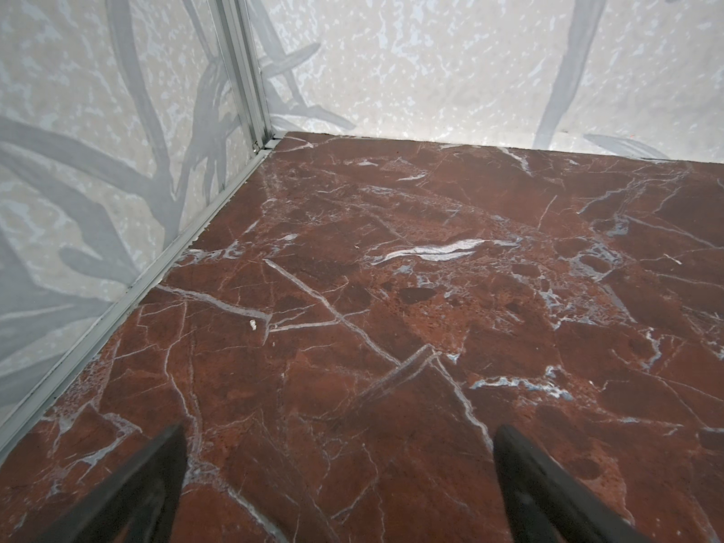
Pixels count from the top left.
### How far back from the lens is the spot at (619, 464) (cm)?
Approximately 16.2 cm

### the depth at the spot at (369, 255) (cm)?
Approximately 26.2 cm

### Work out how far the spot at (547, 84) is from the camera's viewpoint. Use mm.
Approximately 360 mm

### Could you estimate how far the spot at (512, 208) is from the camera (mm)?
Approximately 300 mm

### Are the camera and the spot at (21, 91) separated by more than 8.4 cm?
Yes

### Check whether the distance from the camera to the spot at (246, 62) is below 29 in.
Yes

